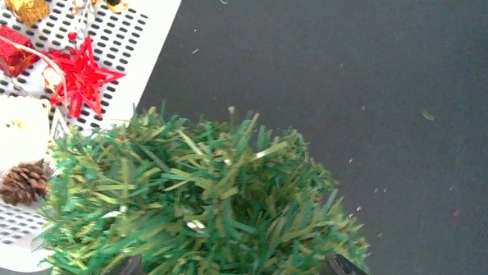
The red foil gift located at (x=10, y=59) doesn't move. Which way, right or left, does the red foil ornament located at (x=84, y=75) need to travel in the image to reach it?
left
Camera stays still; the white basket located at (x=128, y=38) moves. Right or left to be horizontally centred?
right
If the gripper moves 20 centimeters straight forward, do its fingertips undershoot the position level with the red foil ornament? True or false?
true
